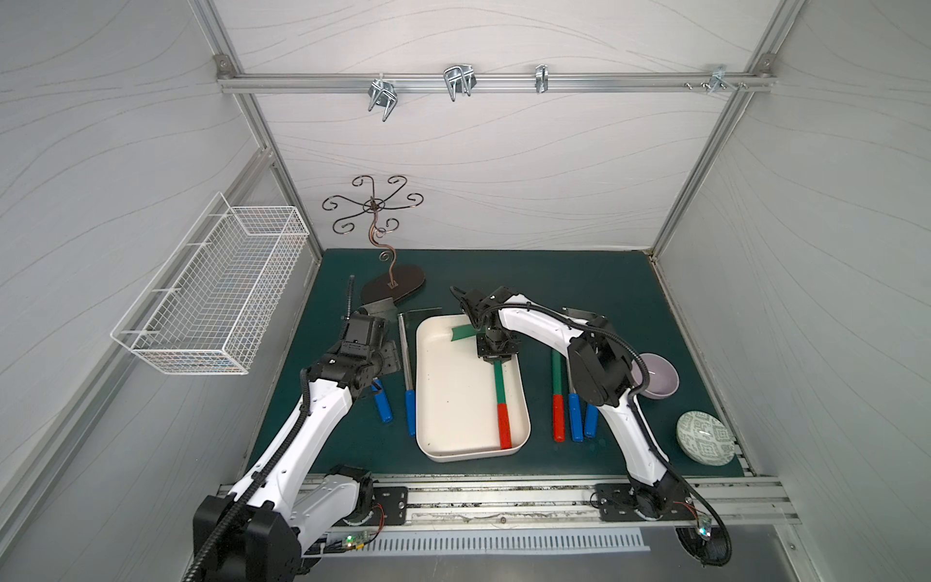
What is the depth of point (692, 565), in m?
0.697
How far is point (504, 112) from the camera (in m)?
0.904
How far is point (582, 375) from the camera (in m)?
0.576
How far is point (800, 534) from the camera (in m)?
0.736
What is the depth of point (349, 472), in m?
0.667
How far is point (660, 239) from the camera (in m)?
1.220
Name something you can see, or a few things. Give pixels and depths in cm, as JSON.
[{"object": "aluminium base rail", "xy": [766, 500], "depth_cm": 77.7}, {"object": "brown metal hook stand", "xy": [394, 284], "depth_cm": 112.1}, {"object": "metal clamp hook", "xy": [461, 79], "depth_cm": 78.2}, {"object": "metal clamp hook", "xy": [384, 93], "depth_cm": 77.9}, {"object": "aluminium cross rail", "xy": [229, 83], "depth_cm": 78.6}, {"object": "white wire basket", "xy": [209, 309], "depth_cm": 69.6}]
